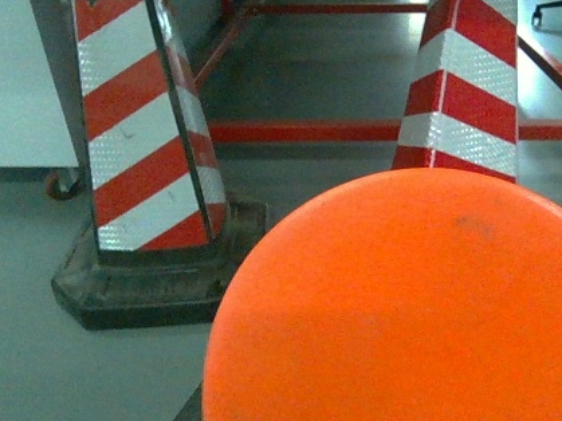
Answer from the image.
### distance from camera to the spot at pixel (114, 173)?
89.3 centimetres

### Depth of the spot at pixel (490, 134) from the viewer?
87.4 centimetres

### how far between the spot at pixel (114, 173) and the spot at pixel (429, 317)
87.4 centimetres

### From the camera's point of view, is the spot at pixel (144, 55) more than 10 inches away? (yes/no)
Yes

